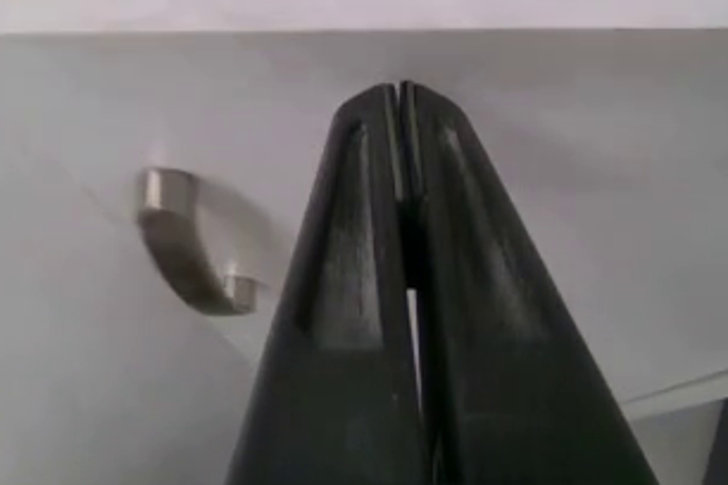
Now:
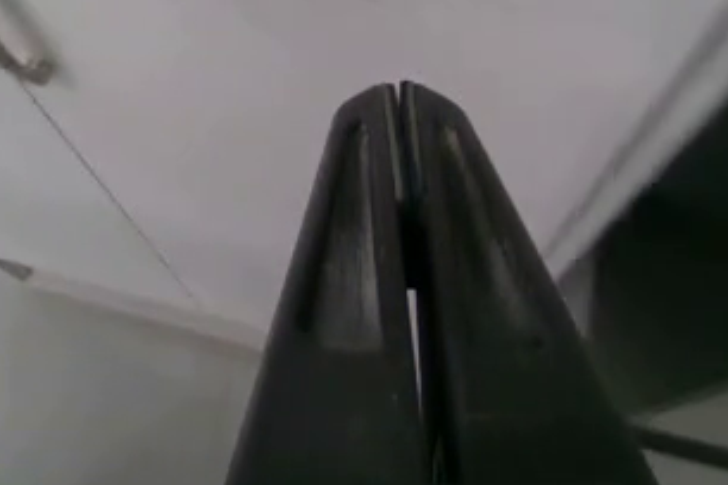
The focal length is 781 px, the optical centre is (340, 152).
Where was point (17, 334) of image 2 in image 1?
[122, 282]
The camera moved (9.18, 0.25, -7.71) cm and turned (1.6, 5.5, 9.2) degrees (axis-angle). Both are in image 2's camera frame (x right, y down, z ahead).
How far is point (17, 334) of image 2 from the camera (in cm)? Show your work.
Match in image 1: (122, 282)
Lens distortion: small
Corrected for the turn = (122, 282) rotated by (-1.6, -5.5, -9.2) degrees = (64, 349)
Disparity in x = 64 - 17 = 47 px
Pixels from centre = 64 - 340 = -276 px
Depth = (focal length · move right - pixels from centre · move ahead) / disparity = (781 · 9.18 - (-276) · (-7.71)) / 47 = (7169.58 - 2127.96) / 47 = 5041.62 / 47 = 107.3 cm
